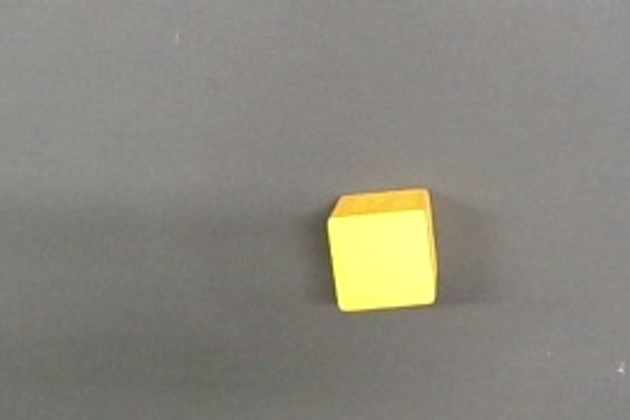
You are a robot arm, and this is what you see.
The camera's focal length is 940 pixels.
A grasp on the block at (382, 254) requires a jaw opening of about 2.2 inches.
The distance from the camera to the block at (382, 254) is 18.8 inches.
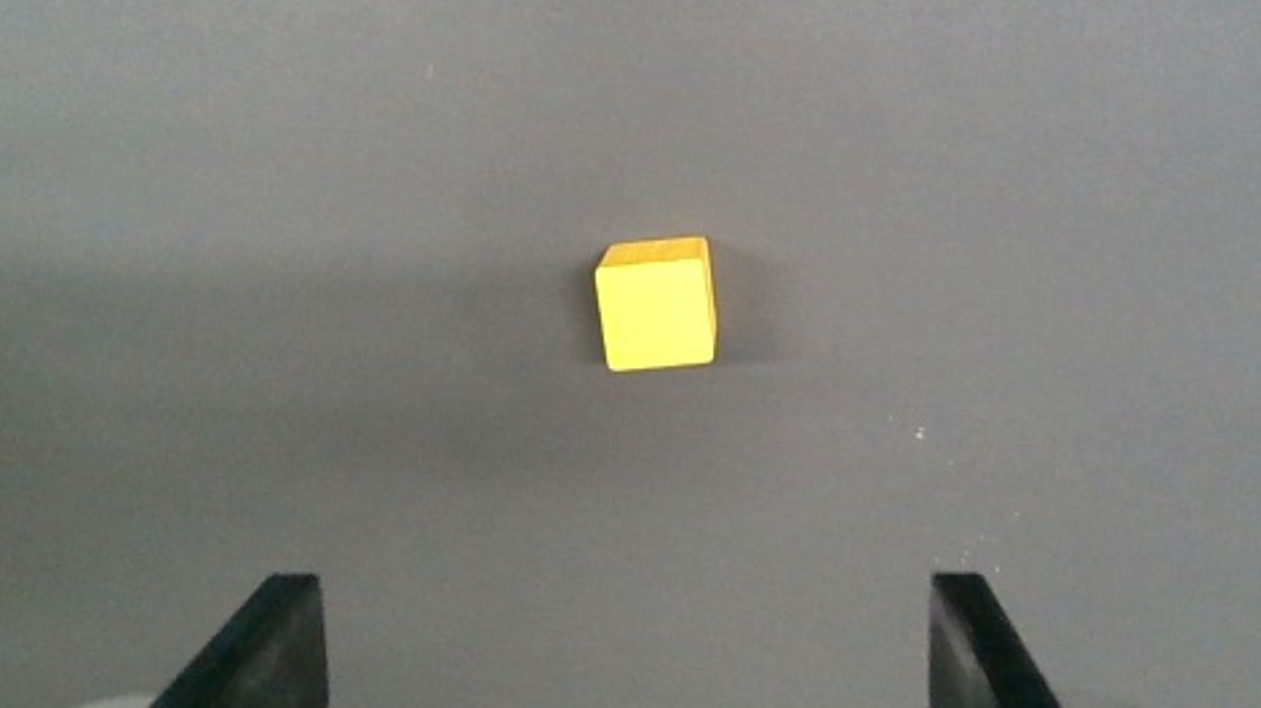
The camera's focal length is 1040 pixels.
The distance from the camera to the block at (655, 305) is 18.8 inches.
